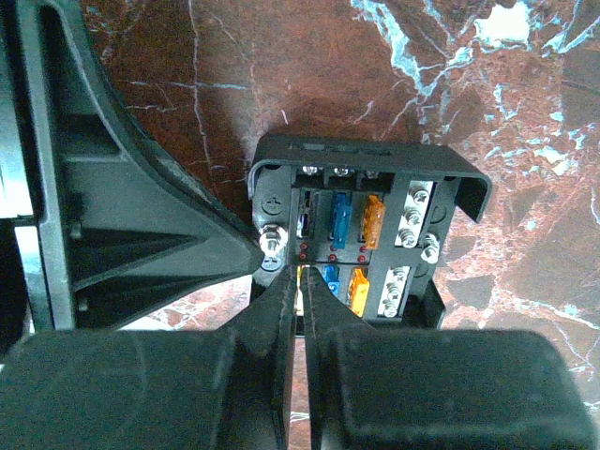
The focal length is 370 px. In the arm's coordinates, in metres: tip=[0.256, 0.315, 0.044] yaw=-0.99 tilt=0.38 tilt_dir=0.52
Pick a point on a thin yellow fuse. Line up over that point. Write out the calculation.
Thin yellow fuse: pixel (376, 208)
Going straight down, the gripper lands at: (288, 264)
Gap right in the picture ≈ 0.033 m
Gap up in the picture ≈ 0.029 m
Picture right, in the arm's axes = (cos(yaw), sin(yaw)) = (cos(-0.99), sin(-0.99)) = (0.549, -0.836)
Picture up, in the arm's axes = (-sin(yaw), cos(yaw)) = (0.836, 0.549)
Move = gap right * picture right + gap up * picture up = 0.033 * (0.549, -0.836) + 0.029 * (0.836, 0.549) = (0.042, -0.012) m
New position = tip + move = (0.256, 0.315) + (0.042, -0.012) = (0.298, 0.303) m
Distance to move = sqrt(0.042^2 + (-0.012)^2) = 0.044 m
Lined up already (within 0.02 m)? 0.044 >= 0.02, so no
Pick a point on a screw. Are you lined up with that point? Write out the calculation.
Screw: pixel (407, 236)
Going straight down, the gripper lands at: (288, 264)
Gap right in the picture ≈ 0.048 m
Gap up in the picture ≈ 0.014 m
Picture right, in the arm's axes = (cos(yaw), sin(yaw)) = (cos(-0.99), sin(-0.99)) = (0.549, -0.836)
Picture up, in the arm's axes = (-sin(yaw), cos(yaw)) = (0.836, 0.549)
Move = gap right * picture right + gap up * picture up = 0.048 * (0.549, -0.836) + 0.014 * (0.836, 0.549) = (0.038, -0.032) m
New position = tip + move = (0.256, 0.315) + (0.038, -0.032) = (0.294, 0.283) m
Distance to move = sqrt(0.038^2 + (-0.032)^2) = 0.050 m
Lined up (within 0.02 m)? 0.050 >= 0.02, so no
